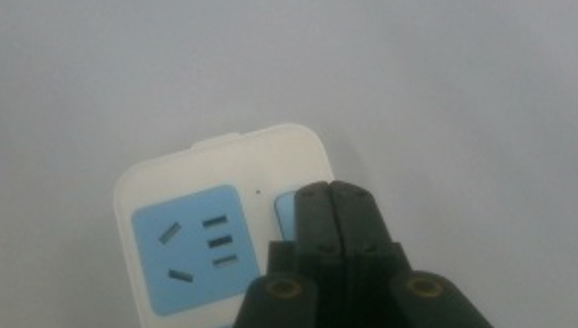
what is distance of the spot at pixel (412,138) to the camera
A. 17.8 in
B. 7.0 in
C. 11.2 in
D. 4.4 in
B. 7.0 in
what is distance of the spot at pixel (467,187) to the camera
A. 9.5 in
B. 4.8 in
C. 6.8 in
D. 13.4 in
C. 6.8 in
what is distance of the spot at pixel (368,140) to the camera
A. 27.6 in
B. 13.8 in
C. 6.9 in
C. 6.9 in
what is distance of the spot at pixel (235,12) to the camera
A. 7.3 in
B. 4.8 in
A. 7.3 in
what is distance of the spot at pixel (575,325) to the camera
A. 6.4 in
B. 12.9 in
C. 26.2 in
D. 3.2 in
A. 6.4 in
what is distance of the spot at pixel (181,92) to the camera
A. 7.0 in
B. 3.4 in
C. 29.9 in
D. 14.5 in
A. 7.0 in
